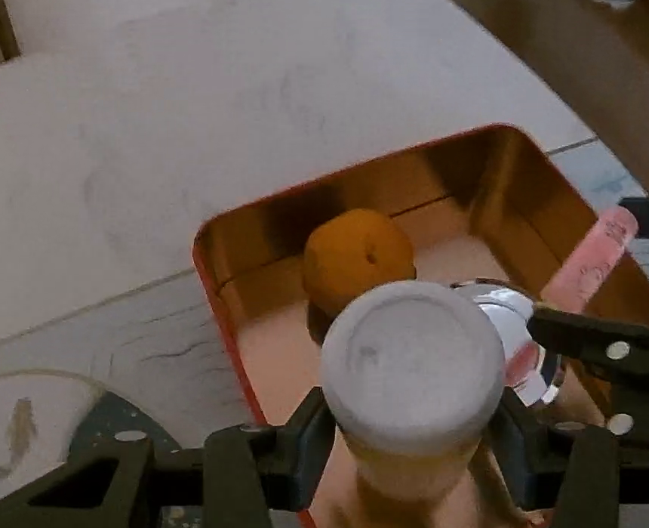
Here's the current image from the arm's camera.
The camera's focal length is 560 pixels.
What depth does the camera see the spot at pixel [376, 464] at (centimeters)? Estimated at 13.1 cm.
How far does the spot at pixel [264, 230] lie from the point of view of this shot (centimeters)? Close to 27.5 cm.
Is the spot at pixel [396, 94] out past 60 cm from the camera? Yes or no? no
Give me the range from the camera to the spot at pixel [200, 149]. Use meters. 0.371 m, roughly.
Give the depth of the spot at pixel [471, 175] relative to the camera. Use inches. 12.3 in, roughly.
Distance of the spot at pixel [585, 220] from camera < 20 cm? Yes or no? no
